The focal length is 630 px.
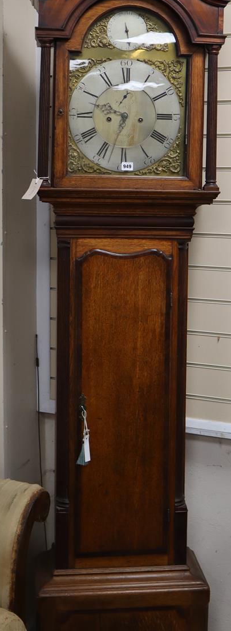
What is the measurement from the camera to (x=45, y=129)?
5.28ft

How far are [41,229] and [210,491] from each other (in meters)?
1.05

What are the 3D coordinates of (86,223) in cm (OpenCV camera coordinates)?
(-8, -24, 167)

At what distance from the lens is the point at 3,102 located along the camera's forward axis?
1.92m

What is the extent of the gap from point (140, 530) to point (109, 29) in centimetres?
135

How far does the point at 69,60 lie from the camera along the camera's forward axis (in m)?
1.61

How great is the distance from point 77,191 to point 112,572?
106cm

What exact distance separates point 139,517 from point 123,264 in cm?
71

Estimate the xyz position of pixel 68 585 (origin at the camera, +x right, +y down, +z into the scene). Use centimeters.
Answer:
(-13, 75, 173)

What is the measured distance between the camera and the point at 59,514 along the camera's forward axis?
68.3 inches

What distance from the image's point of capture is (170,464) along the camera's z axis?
5.74 ft

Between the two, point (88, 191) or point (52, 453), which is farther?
point (52, 453)

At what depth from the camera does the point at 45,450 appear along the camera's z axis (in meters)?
2.27

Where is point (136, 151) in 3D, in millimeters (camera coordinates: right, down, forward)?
(55, -427, 1631)

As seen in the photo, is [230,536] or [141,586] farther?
[230,536]

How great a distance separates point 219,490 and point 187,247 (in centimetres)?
86

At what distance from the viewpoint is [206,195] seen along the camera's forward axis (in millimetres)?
1618

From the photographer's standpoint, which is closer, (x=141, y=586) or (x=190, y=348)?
(x=141, y=586)

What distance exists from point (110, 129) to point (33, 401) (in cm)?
103

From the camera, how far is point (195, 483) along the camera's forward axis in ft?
6.85

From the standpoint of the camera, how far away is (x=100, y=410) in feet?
5.66
